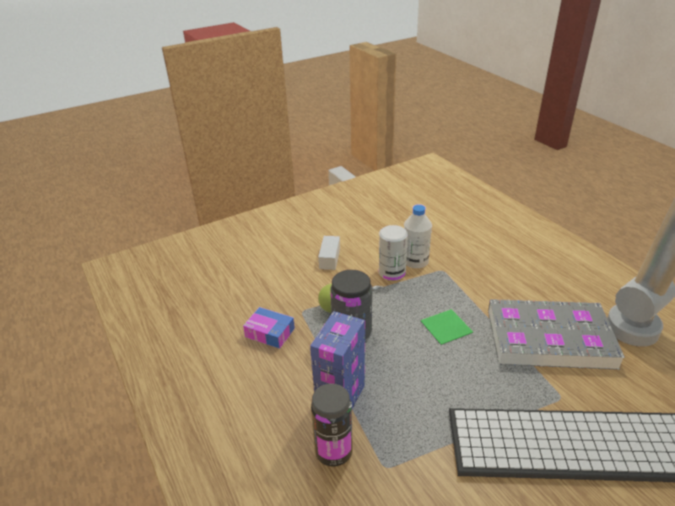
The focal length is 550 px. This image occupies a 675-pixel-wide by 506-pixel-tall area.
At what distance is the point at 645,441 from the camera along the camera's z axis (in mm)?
932

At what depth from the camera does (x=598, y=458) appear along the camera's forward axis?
2.978 ft

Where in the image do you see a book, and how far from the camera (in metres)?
(553, 334), 1.116 metres

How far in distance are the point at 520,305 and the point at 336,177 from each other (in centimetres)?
157.1

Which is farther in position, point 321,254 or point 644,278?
point 321,254

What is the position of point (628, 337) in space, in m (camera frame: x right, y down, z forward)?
(0.595, 0.174, 1.123)

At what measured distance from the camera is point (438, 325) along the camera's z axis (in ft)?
3.91

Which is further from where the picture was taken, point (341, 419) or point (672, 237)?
point (672, 237)

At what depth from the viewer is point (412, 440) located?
965 mm

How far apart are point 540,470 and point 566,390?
20.2 cm

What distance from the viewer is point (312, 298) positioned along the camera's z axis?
1.28 metres

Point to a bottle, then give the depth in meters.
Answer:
[418,238], 1.310 meters

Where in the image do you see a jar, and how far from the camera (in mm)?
[353, 296], 1081 mm

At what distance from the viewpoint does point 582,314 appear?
1160mm

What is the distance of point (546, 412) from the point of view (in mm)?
984

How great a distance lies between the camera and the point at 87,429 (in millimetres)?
2049

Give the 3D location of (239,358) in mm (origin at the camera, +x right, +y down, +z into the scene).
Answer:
(-204, 219, 1136)

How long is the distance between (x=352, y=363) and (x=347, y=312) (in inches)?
6.45

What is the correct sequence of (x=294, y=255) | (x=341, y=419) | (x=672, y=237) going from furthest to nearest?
1. (x=294, y=255)
2. (x=672, y=237)
3. (x=341, y=419)

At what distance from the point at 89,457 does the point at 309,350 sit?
1263 mm

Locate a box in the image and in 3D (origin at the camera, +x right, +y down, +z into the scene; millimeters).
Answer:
[329, 252], at (-20, -1, 1363)
